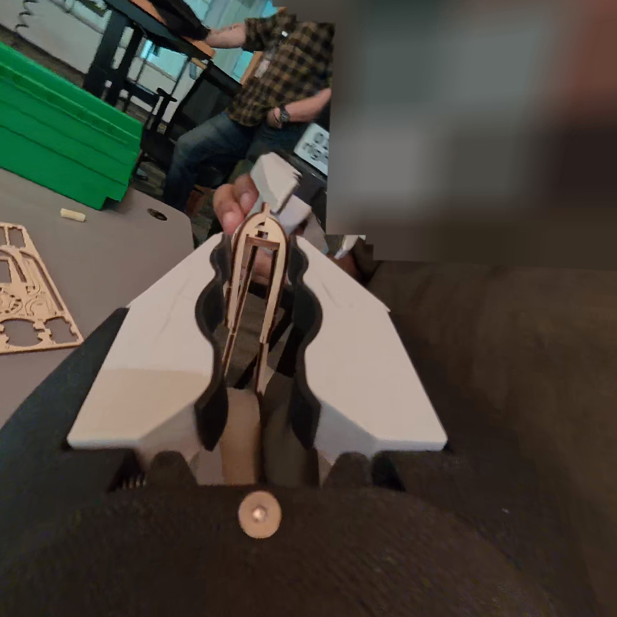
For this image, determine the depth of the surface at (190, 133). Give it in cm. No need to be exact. 156 centimetres
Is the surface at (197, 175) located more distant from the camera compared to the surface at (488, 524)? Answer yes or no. yes
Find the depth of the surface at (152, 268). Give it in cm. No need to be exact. 40 centimetres
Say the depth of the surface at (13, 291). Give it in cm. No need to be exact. 25 centimetres
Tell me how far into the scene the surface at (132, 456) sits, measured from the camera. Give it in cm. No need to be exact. 6 centimetres
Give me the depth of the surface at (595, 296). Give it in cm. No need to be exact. 24 centimetres
